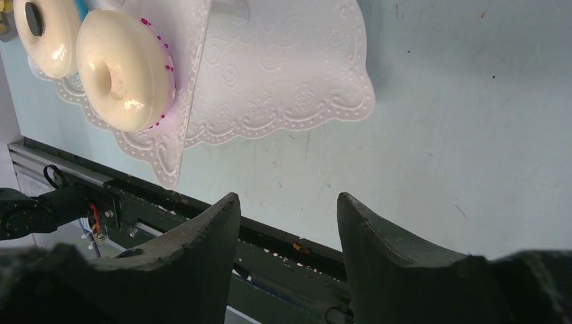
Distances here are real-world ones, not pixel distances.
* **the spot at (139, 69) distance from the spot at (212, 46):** 18.3 cm
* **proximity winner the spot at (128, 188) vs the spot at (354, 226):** the spot at (354, 226)
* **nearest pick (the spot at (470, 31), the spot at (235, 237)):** the spot at (235, 237)
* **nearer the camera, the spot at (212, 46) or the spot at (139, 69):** the spot at (139, 69)
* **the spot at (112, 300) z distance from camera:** 4.9 cm
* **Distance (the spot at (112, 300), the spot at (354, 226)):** 8.0 cm
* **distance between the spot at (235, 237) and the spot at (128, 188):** 42.0 cm
